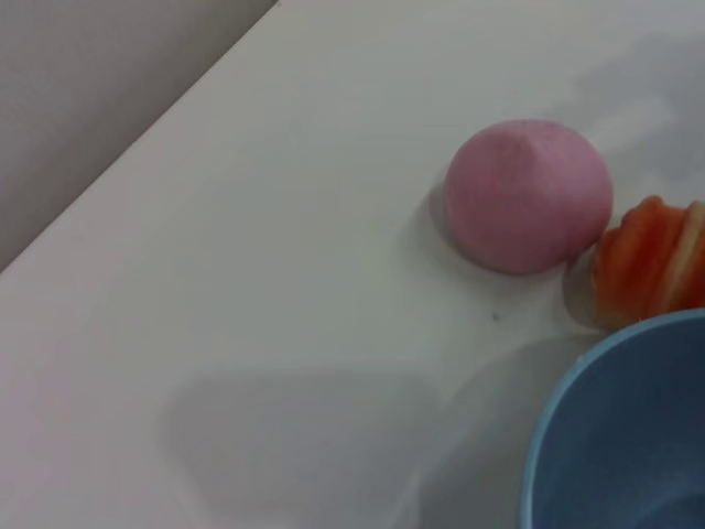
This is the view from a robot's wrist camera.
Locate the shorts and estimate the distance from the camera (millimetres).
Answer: I can't spot any shorts.
Find a pink ball and give the pixel.
Answer: (529, 193)
